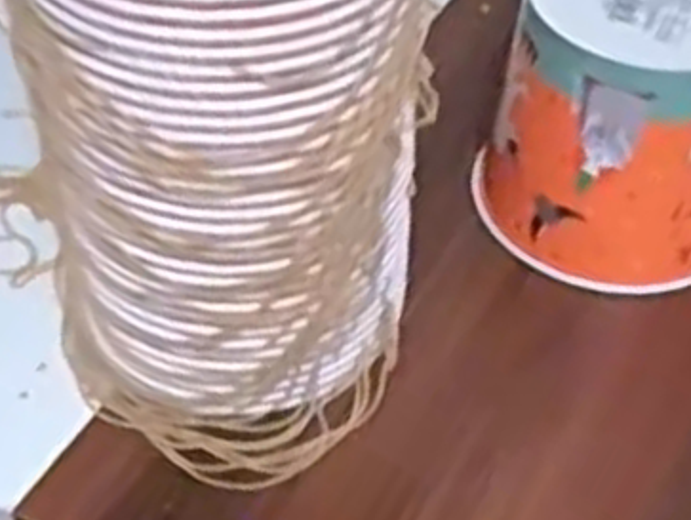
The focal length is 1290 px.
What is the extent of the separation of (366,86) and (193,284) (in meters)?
0.12

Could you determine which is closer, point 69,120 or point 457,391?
point 69,120

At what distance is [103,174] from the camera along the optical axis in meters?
0.56

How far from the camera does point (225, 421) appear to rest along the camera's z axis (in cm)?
62.9

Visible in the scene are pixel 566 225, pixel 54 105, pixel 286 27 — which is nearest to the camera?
pixel 286 27

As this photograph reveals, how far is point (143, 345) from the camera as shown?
24.72 inches

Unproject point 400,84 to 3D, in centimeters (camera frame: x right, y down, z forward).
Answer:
(2.4, -7.4, 55.3)

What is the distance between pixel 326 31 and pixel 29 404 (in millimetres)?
260

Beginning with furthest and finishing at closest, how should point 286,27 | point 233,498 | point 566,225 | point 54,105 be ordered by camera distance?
point 566,225 → point 233,498 → point 54,105 → point 286,27

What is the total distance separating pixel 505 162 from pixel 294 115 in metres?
0.22

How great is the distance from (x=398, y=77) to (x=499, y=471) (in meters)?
0.20

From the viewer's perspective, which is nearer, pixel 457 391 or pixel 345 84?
pixel 345 84

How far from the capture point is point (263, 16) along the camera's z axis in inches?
19.56

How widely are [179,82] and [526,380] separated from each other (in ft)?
0.82

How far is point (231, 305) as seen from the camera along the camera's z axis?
592 millimetres

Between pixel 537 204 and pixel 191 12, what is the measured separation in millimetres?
267

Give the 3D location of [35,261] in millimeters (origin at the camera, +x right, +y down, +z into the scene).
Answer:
(-168, 2, 726)

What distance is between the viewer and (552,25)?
666mm

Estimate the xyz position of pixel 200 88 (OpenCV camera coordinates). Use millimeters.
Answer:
(-56, -66, 515)

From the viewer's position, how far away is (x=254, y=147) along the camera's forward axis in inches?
20.94

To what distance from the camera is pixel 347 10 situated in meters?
0.50

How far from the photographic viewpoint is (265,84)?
513mm

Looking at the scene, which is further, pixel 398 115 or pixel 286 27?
pixel 398 115
